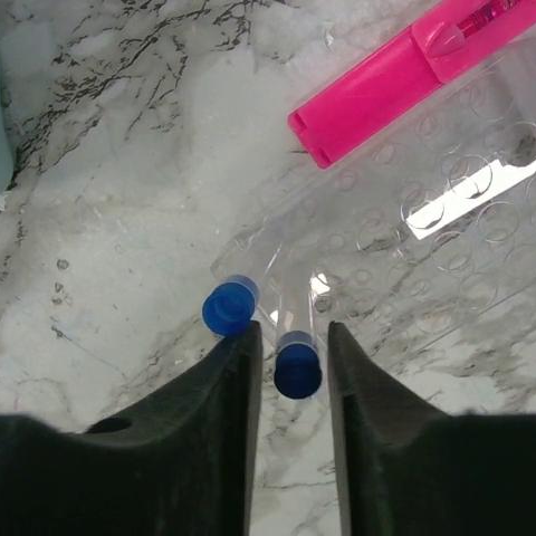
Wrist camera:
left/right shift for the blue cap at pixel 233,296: 1.6 cm to the left
